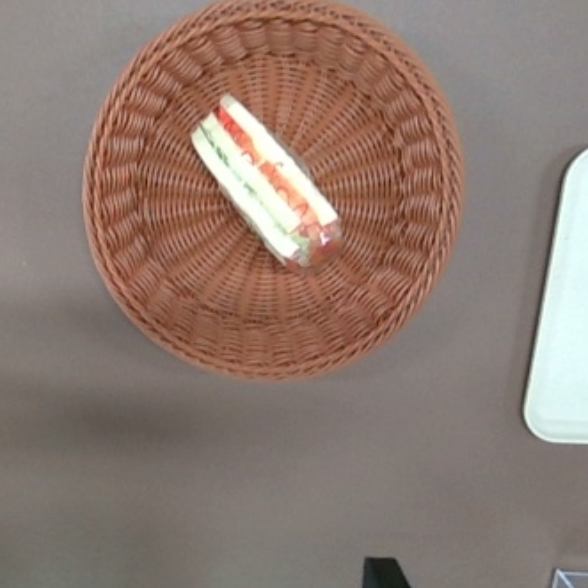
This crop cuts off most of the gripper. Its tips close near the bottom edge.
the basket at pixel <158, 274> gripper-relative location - 3 cm to the left; 4 cm up; 44 cm forward
